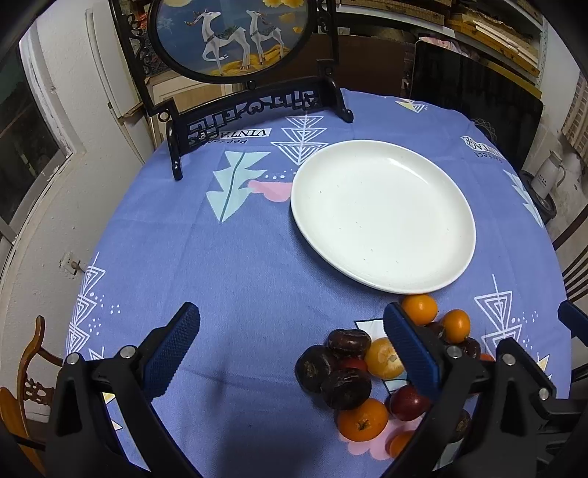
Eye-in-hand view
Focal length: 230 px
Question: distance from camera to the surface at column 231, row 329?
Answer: It's roughly 0.221 m from the lens.

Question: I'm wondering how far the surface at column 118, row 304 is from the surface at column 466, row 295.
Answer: They're about 0.456 m apart.

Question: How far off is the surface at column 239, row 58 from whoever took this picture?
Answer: The depth is 0.305 m.

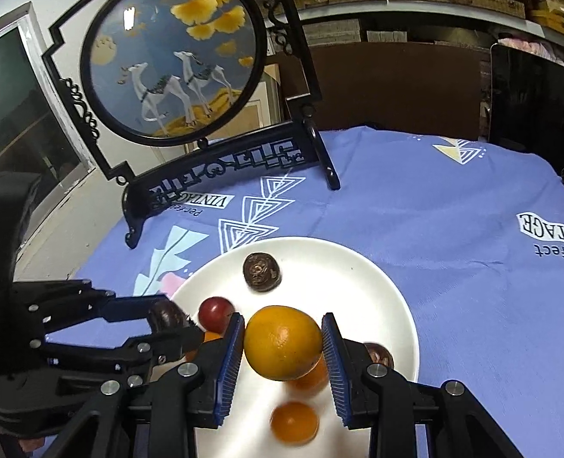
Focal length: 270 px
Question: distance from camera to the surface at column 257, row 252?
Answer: It's roughly 0.292 m from the lens.

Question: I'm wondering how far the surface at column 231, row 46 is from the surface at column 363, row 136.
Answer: They're about 0.301 m apart.

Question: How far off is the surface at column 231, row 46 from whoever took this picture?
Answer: The depth is 0.309 m.

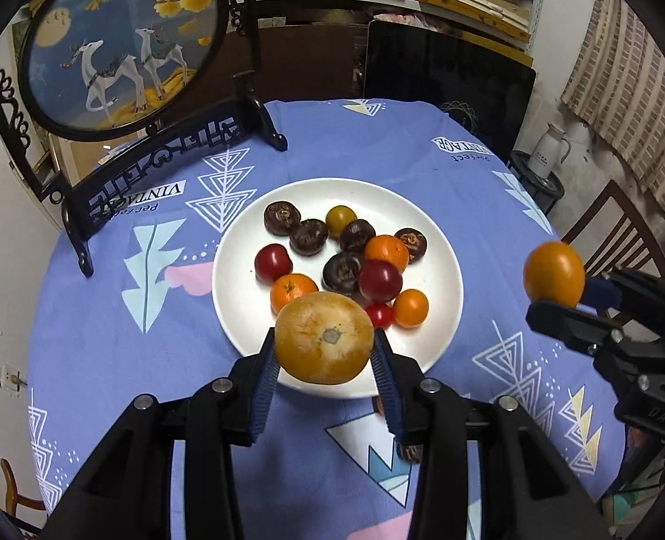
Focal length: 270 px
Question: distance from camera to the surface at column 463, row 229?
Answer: It's roughly 0.338 m from the lens.

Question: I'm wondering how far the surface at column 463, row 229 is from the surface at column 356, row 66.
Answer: They're about 0.988 m apart.

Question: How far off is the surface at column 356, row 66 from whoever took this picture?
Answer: The depth is 0.897 m.

